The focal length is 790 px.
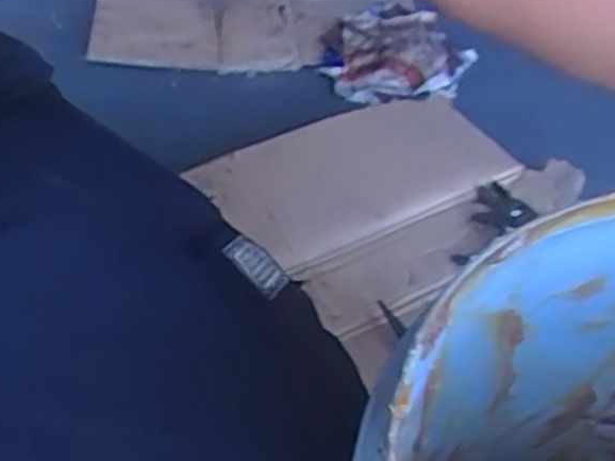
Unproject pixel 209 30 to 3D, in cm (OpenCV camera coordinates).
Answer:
(-13.9, -28.0, 112.5)

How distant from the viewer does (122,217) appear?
433mm

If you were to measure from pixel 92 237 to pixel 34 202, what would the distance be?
0.121ft

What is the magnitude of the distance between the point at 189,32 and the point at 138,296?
75.6 cm

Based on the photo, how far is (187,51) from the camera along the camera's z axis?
3.532ft

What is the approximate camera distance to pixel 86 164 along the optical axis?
17.24 inches

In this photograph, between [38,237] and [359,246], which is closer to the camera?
[38,237]

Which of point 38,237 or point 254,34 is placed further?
point 254,34

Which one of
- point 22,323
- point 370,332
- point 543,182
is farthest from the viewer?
point 543,182

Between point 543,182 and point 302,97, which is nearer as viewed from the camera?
point 543,182

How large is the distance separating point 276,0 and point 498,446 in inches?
33.23

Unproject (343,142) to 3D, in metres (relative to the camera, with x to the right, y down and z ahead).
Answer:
(0.042, -0.106, 0.965)

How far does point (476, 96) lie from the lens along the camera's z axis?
41.91 inches

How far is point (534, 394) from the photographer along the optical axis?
468mm

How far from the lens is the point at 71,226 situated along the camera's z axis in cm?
42.9

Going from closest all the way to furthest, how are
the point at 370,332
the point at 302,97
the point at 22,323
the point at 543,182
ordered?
the point at 22,323
the point at 370,332
the point at 543,182
the point at 302,97

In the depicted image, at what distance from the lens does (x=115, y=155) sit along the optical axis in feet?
1.459

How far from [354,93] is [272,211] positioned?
0.810 feet

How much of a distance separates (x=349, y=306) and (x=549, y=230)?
45.2 centimetres

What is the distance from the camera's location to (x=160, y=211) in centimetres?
44.0

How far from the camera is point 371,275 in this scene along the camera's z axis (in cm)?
79.3

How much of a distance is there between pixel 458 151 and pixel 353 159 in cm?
12.5

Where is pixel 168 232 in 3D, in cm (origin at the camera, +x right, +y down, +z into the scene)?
(-7.7, 0.1, 43.7)
